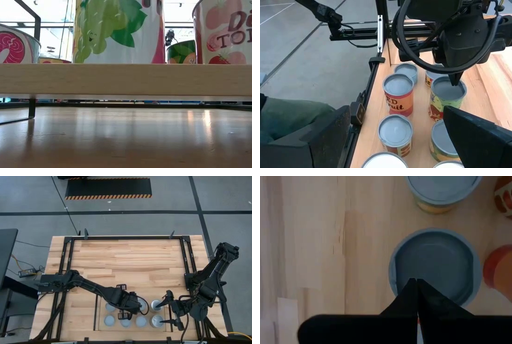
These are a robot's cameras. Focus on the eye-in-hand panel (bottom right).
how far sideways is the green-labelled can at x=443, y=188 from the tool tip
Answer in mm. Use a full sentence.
The left/right displacement of the green-labelled can at x=443, y=188 relative to the tool tip is 23 millimetres to the right.
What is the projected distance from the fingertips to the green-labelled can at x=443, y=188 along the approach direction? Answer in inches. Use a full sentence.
Moving straight along its axis, the tool tip reaches the level of the green-labelled can at x=443, y=188 after 1.9 inches.
